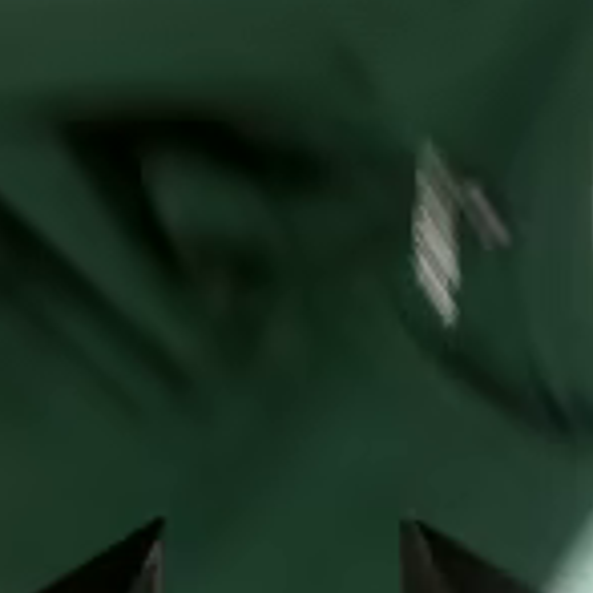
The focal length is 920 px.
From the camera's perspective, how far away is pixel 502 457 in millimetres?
318

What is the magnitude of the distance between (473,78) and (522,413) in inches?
4.35

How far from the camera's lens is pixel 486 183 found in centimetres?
29.4

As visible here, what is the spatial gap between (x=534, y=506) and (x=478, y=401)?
0.042 meters

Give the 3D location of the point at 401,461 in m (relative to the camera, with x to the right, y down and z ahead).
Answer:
(0.038, 0.059, 0.329)

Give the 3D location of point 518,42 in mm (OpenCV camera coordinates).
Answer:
(65, -74, 278)

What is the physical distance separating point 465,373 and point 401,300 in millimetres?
33

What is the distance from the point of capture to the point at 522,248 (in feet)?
0.975

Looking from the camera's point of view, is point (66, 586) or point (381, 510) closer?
point (66, 586)

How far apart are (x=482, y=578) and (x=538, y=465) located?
165 mm

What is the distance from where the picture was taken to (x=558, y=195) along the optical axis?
289 millimetres

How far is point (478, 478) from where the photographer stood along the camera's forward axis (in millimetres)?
322

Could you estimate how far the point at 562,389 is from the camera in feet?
0.999

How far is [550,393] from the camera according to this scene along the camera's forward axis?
306 millimetres

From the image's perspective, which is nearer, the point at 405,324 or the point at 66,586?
the point at 66,586

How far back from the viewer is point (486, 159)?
0.292m

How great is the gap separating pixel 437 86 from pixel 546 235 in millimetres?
57

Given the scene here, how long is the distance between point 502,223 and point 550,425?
7.0cm

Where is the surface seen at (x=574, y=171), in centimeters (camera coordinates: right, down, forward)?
(8.4, -3.8, 28.6)

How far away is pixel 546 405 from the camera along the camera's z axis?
30.7cm
